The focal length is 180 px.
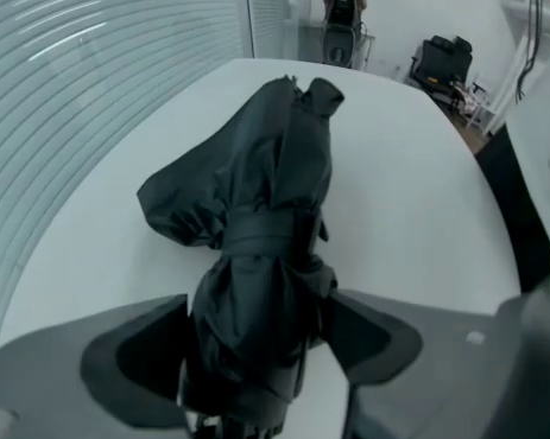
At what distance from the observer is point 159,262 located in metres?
0.165

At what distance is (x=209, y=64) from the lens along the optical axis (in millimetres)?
448

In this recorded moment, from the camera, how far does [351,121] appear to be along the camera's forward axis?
1.000 feet

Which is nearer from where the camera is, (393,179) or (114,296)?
(114,296)

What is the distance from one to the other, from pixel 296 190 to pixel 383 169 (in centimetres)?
21.5

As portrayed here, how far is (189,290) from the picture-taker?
0.155 metres

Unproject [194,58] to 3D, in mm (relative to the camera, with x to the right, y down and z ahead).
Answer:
(-225, -485, 383)

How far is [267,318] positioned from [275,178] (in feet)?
0.235

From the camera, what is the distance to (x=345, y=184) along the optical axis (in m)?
0.228

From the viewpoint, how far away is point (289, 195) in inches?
3.99

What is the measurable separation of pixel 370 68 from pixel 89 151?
214.5cm

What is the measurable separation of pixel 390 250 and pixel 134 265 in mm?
283

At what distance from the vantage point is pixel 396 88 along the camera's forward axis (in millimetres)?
425

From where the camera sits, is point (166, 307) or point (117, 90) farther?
point (117, 90)

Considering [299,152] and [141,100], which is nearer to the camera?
[299,152]

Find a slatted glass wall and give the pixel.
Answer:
(42, 94)

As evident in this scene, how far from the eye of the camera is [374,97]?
372mm

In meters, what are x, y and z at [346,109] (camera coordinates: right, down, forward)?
(0.153, -0.223, 0.328)

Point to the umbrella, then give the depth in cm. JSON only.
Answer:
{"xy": [261, 190], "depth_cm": 10.1}
